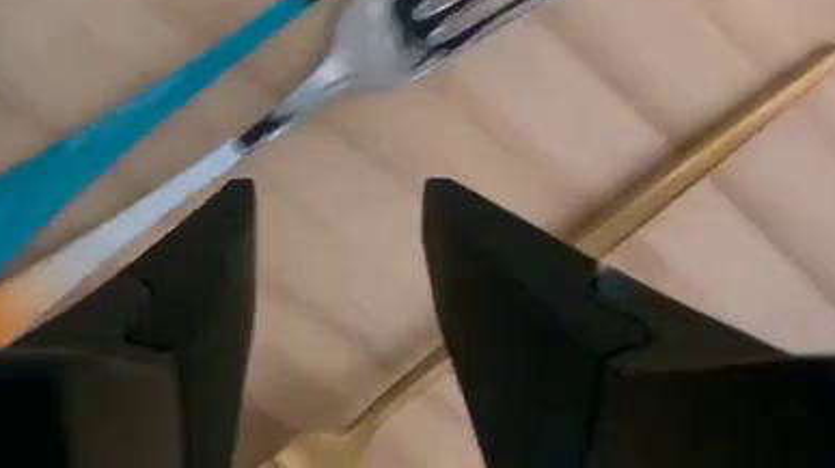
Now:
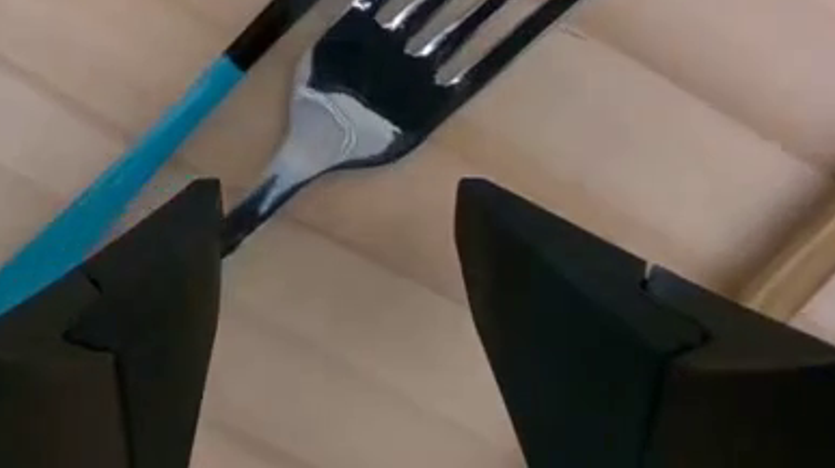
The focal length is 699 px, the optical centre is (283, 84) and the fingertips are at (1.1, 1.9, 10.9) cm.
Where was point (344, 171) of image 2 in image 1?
[357, 93]
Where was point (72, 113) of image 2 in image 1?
[162, 16]
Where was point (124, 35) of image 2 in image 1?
out of view
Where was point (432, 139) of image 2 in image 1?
[422, 79]
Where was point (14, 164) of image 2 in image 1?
[115, 40]
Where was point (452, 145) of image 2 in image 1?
[434, 85]
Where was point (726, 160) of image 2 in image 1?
[612, 125]
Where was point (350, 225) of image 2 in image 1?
[355, 130]
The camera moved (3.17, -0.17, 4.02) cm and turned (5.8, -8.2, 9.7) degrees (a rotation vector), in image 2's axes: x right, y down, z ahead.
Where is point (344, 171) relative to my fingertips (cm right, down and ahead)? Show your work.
In image 1: (357, 93)
Lens distortion: small
Without the rotation = (357, 93) rotated by (-5.8, 8.2, -9.7) degrees = (467, 143)
Disparity in x = 467 - 344 = 123 px
Pixels from centre = 467 - 283 = 184 px
Depth = (focal length · move right - pixels from centre · move ahead) / disparity = (699 · 3.17 - 184 · 4.02) / 123 = (2215.83 - 739.68) / 123 = 1476.15 / 123 = 12.0 cm
Right of the camera = (x - centre x) · depth / focal length = (344 - 283) · 12.0 / 699 = 1.0 cm
Down from the camera = (y - centre y) · depth / focal length = (171 - 84) · 12.0 / 699 = 1.5 cm
Offset = (right, down, depth) - fingertips = (1.0, 1.5, 12.0) - (1.1, 1.9, 10.9) = (-0.1, -0.4, 1.1) cm
Between the fingers? maybe
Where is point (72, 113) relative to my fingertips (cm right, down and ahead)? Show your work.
In image 1: (162, 16)
Lens distortion: small
Without the rotation = (162, 16) rotated by (-5.8, 8.2, -9.7) degrees = (260, 100)
Disparity in x = 260 - 72 = 188 px
Pixels from centre = 260 - 283 = -23 px
Depth = (focal length · move right - pixels from centre · move ahead) / disparity = (699 · 3.17 - (-23) · 4.02) / 188 = (2215.83 - (-92.46)) / 188 = 2308.29 / 188 = 12.3 cm
Right of the camera = (x - centre x) · depth / focal length = (72 - 283) · 12.3 / 699 = -3.7 cm
Down from the camera = (y - centre y) · depth / focal length = (113 - 84) · 12.3 / 699 = 0.5 cm
Offset = (right, down, depth) - fingertips = (-3.7, 0.5, 12.3) - (1.1, 1.9, 10.9) = (-4.8, -1.4, 1.4) cm
Between the fingers? no
